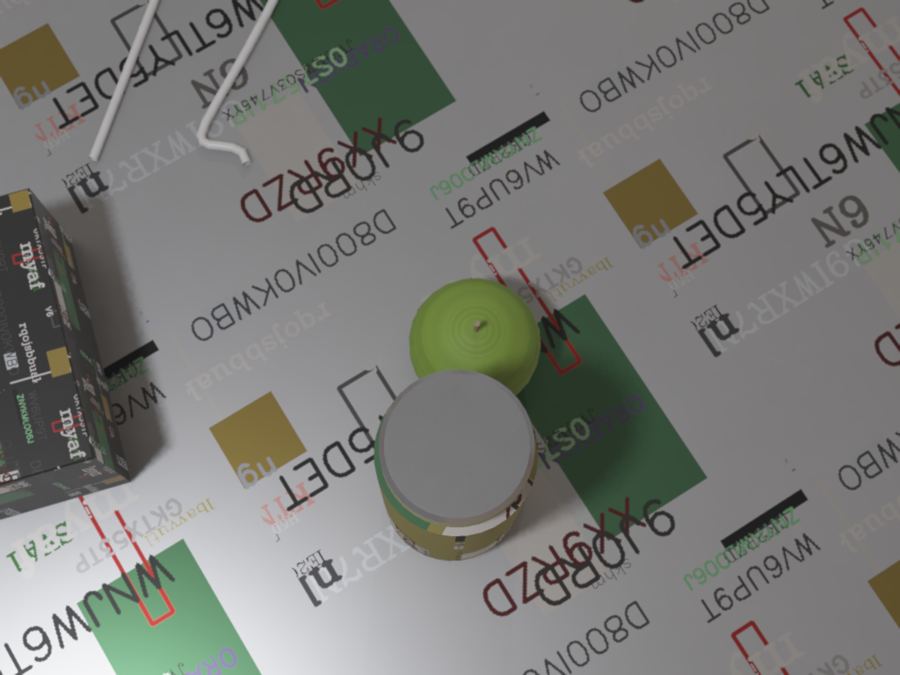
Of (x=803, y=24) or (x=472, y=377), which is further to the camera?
(x=803, y=24)

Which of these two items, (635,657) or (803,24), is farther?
(803,24)

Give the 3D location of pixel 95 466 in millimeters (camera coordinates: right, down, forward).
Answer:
(-150, 54, 606)

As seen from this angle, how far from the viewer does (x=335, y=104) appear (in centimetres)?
70.7

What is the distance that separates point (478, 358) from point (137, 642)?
0.659 feet

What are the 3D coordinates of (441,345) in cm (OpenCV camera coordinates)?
(-0.4, 0.4, 62.7)

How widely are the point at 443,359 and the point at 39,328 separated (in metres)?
0.172

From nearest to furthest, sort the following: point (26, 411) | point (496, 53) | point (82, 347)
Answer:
point (26, 411), point (82, 347), point (496, 53)

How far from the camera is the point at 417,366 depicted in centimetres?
64.1

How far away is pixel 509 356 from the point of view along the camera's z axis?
2.056ft

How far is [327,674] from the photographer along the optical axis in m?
0.643

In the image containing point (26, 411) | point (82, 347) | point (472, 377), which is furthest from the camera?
point (82, 347)

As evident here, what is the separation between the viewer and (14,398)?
23.44 inches

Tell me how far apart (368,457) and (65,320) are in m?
0.151

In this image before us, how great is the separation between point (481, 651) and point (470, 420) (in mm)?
162

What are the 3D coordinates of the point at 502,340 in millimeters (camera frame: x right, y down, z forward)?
(23, 1, 625)

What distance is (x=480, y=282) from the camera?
640 millimetres

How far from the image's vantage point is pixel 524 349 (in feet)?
2.071

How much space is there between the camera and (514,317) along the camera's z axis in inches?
24.84

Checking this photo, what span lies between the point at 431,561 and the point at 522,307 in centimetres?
12.4

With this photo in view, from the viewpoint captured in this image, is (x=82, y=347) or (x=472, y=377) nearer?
(x=472, y=377)

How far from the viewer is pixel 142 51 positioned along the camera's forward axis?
71.2 centimetres

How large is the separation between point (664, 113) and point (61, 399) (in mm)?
320
